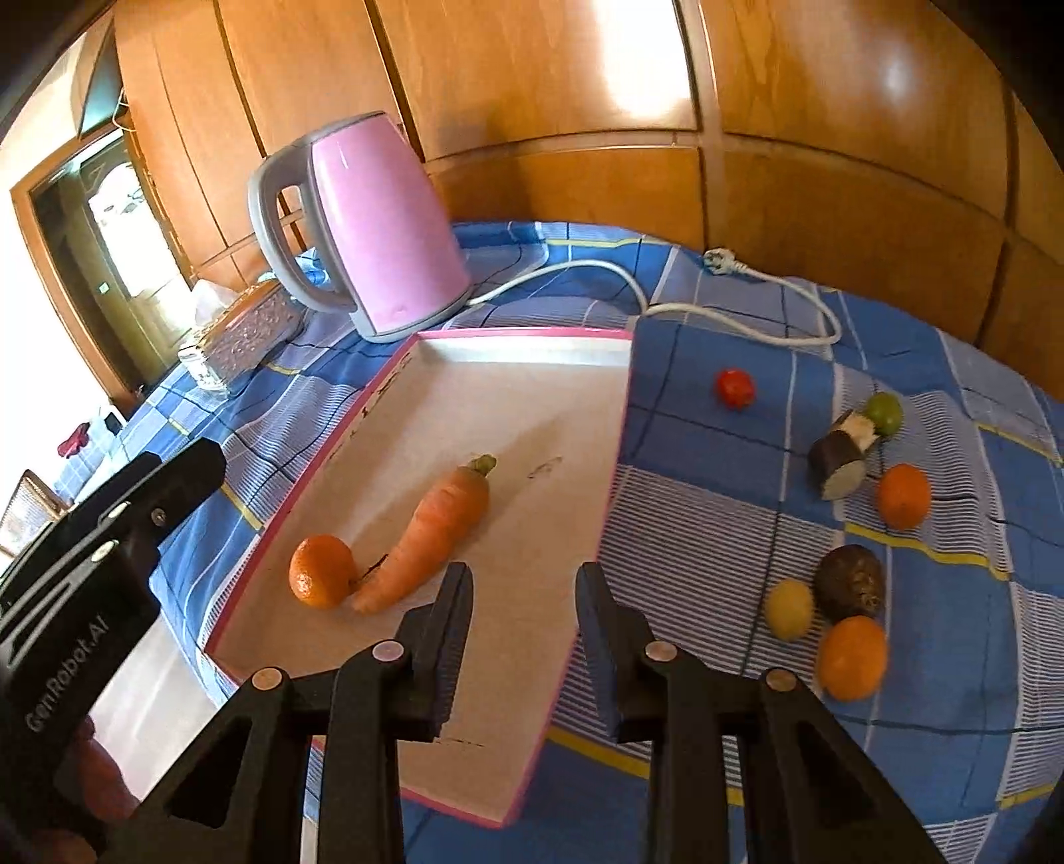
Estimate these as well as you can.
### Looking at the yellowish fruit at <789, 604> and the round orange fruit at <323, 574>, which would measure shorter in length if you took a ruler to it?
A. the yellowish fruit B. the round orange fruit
A

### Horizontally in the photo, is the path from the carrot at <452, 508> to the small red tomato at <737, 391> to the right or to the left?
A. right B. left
A

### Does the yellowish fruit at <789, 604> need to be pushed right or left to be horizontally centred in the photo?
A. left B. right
A

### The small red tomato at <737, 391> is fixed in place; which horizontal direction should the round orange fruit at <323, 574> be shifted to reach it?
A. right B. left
A

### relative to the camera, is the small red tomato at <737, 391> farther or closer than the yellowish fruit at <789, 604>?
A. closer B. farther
B

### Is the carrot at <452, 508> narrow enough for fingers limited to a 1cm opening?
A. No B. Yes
A

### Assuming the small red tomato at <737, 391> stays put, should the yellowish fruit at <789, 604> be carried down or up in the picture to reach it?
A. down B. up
B

